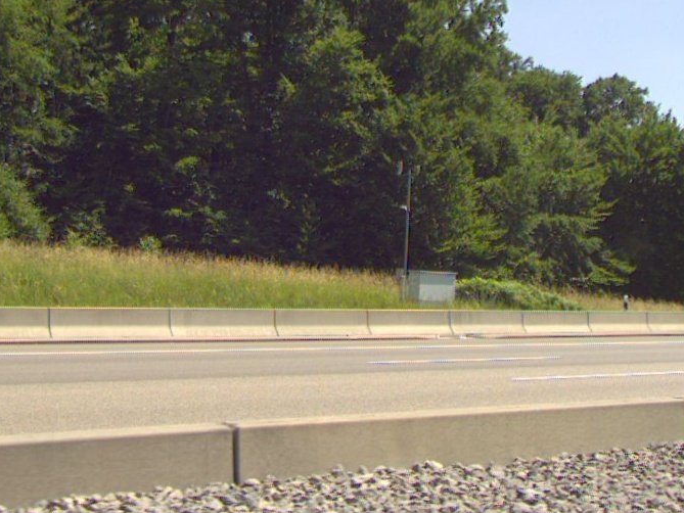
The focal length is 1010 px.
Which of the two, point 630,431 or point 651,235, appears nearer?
point 630,431

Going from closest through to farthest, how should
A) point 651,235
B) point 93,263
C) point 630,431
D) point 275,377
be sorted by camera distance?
point 630,431 → point 275,377 → point 93,263 → point 651,235

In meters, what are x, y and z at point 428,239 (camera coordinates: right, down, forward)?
(4.02, -0.75, 50.44)

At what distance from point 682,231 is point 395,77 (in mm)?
23201

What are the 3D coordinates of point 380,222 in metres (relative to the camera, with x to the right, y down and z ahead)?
(1.74, -1.59, 50.12)

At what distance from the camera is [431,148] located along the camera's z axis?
5188 cm

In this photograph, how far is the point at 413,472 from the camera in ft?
15.9

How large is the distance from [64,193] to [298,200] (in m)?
13.4

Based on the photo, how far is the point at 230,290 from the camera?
3348cm

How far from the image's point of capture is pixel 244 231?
51460mm

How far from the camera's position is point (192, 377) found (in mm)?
14665

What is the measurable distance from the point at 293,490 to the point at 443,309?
96.8ft

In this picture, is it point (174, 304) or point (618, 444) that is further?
point (174, 304)

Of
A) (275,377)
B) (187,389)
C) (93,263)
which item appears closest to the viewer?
(187,389)

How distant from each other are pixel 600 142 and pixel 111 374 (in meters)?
63.6

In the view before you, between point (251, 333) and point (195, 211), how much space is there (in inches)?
1056

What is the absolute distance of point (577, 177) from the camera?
6774cm

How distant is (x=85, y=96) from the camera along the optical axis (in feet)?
180

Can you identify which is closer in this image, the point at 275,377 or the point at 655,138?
the point at 275,377

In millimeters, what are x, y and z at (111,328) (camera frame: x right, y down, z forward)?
(-5859, 1750, 25052)

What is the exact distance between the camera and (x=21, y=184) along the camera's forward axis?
157ft

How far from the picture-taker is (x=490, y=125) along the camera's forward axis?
188 ft

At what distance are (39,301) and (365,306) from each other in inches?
424
